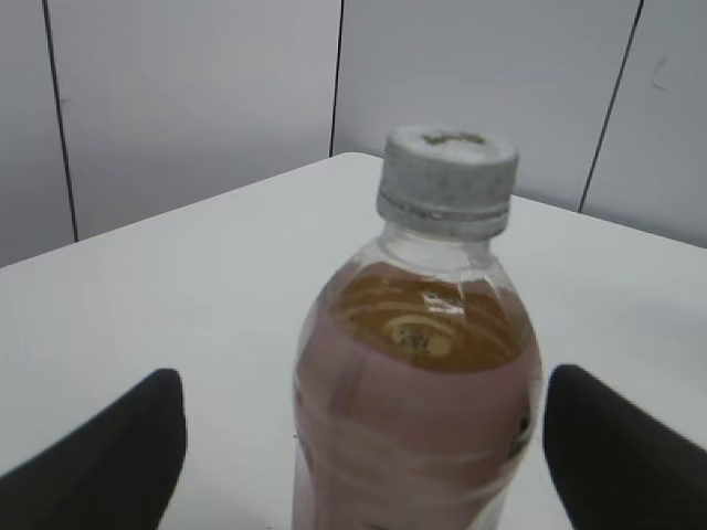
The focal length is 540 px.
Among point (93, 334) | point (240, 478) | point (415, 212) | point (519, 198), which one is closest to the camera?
point (415, 212)

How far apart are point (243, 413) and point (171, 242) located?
0.232 m

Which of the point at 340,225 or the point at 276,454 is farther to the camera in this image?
the point at 340,225

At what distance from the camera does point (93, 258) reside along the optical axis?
470 millimetres

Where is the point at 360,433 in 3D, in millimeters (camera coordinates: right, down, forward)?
(2, 43, 127)

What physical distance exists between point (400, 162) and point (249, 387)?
0.267 metres

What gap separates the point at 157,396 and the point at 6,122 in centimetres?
49.7

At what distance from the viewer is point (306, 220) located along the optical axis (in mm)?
574

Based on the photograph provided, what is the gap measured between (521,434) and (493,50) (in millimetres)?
619

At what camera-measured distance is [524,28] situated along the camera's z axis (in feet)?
2.093

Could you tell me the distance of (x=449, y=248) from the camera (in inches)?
4.93

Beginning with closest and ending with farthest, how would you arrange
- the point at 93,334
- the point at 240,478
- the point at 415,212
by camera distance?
the point at 415,212, the point at 240,478, the point at 93,334

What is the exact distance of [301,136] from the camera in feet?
2.648

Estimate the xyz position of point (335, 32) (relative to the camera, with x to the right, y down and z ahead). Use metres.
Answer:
(-0.026, -0.308, 0.783)

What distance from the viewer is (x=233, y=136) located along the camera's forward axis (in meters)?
0.714

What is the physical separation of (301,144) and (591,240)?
43.0 cm

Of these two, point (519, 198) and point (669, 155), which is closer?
point (669, 155)

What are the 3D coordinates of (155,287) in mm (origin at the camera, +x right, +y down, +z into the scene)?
(-159, 33, 439)

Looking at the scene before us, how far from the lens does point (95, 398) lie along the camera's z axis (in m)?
0.329

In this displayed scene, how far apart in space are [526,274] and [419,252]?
410 mm

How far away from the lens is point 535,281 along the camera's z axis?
0.497m

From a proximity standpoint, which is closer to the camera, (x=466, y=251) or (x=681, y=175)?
(x=466, y=251)

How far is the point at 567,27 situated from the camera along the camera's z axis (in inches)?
24.09
